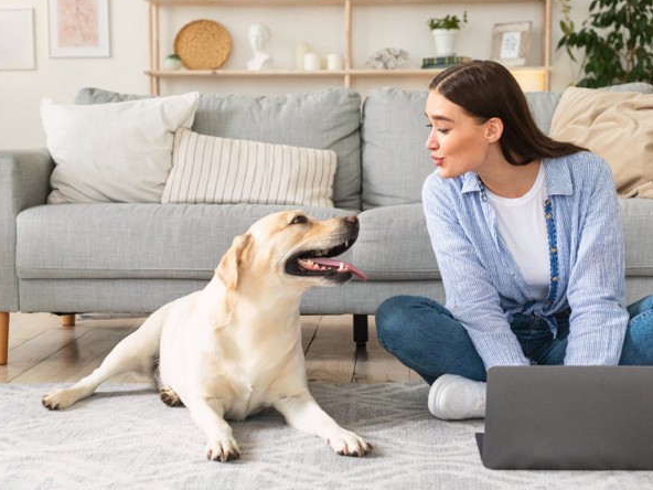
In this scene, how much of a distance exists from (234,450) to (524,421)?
1.82 feet

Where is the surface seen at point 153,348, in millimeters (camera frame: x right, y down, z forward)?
(-431, 257, 2234)

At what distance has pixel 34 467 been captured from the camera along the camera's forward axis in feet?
5.57

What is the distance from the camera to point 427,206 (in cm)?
208

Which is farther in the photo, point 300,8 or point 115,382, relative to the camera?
point 300,8

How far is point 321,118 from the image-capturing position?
3.22 m

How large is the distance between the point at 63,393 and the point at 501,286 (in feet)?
3.47

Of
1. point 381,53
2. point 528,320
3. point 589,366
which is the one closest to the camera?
point 589,366

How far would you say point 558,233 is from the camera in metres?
1.93

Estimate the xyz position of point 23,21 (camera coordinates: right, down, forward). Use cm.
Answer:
(-183, -135, 542)

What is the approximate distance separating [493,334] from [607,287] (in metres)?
0.26

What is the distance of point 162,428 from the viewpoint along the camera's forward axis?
6.41ft

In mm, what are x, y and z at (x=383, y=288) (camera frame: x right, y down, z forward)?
(166, 127, 2600)

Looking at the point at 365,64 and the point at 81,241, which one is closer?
the point at 81,241

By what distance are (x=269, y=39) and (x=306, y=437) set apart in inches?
153

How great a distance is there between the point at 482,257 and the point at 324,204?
1036mm

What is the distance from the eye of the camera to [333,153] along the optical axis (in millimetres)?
3103

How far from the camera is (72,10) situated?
5.39m

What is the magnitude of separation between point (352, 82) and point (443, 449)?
3.83 meters

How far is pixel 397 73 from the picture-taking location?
202 inches

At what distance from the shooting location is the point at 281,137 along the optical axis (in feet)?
10.4

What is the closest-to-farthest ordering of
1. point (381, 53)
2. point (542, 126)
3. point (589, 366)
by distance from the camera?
point (589, 366)
point (542, 126)
point (381, 53)

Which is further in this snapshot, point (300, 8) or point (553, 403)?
point (300, 8)
